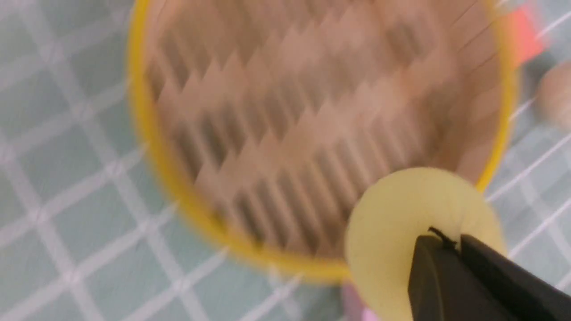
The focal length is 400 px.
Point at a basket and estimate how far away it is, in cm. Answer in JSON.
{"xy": [302, 96], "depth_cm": 25.9}
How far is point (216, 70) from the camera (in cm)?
24.8
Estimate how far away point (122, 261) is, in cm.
24.6
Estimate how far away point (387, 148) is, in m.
0.266
